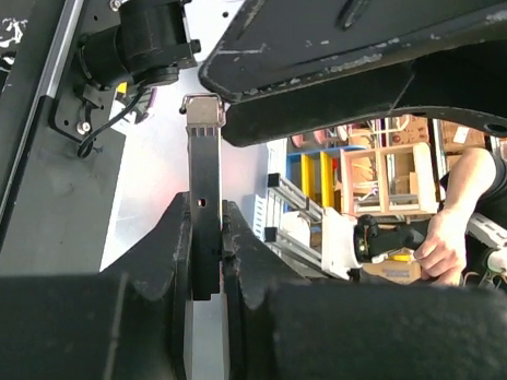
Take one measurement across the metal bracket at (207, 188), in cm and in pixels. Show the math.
Actual size ≈ 5.5 cm
Opposite edges: (201, 94), (214, 293)
Size in the image = sqrt((214 - 201)^2 + (293 - 94)^2) = 199 px
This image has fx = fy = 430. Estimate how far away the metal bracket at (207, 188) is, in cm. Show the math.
Depth = focal length * actual size / size in the image = 430 * 5.5 / 199 = 11.9 cm
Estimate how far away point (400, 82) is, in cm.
16.4
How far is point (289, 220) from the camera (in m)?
0.916
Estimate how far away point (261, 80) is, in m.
0.107
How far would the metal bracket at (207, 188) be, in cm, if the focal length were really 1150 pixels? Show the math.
Depth = focal length * actual size / size in the image = 1150 * 5.5 / 199 = 31.8 cm
